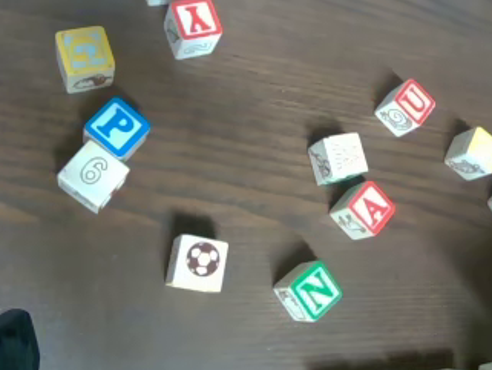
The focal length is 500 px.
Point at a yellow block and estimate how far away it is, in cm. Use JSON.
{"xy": [83, 49], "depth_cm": 31.1}
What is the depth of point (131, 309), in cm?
31.1
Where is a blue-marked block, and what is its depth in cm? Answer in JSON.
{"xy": [118, 126], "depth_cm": 30.7}
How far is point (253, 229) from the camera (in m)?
0.354
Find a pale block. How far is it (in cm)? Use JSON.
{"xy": [475, 149], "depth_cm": 40.7}
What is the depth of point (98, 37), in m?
0.317
